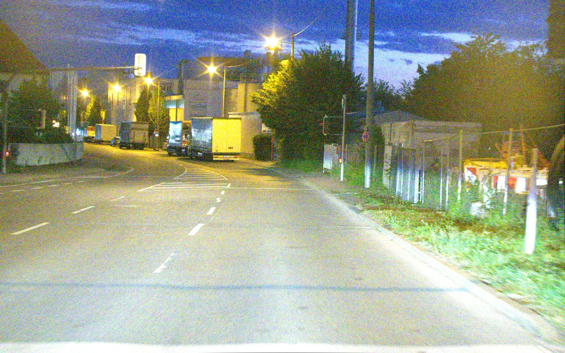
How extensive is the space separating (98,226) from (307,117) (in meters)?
44.8

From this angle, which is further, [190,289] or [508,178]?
[508,178]

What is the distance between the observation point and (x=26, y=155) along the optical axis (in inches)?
2058

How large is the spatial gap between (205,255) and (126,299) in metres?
4.80

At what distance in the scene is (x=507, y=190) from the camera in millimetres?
18599

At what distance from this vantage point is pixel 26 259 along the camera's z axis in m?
14.0

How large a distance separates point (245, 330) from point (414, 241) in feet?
28.0

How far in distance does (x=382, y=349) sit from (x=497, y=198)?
13.3 meters

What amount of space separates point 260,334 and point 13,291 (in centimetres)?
361

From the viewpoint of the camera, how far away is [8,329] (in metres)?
8.57

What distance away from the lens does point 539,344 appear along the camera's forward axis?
27.1ft

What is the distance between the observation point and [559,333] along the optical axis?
8516 millimetres

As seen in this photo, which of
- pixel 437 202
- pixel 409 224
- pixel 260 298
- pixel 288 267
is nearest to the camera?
pixel 260 298

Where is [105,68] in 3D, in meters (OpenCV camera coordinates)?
(-8.61, -5.13, 49.67)

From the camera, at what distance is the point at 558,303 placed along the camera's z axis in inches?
380

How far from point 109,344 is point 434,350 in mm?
2586

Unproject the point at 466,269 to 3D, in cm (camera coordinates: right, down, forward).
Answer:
(237, 123, 1287)

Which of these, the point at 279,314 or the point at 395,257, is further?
the point at 395,257

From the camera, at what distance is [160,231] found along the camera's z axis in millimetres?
19272

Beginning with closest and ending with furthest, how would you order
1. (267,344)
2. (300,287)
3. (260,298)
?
(267,344) → (260,298) → (300,287)

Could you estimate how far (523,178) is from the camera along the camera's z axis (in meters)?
20.6

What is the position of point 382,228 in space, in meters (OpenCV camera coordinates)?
(2.12, 1.14, 21.08)

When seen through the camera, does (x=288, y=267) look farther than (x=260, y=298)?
Yes
